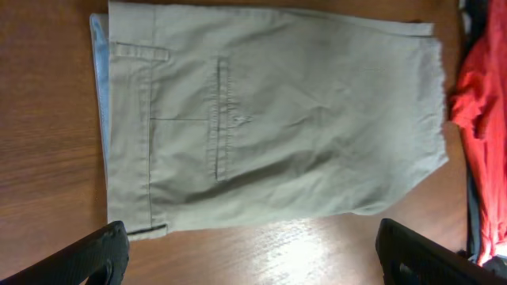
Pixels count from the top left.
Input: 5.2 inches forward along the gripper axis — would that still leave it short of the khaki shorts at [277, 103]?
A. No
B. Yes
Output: B
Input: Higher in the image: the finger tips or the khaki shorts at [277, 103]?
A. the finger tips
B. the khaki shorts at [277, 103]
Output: B
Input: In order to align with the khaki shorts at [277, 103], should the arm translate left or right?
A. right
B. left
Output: A
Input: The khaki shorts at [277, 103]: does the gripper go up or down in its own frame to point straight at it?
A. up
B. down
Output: B
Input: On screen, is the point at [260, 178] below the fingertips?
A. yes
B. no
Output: B
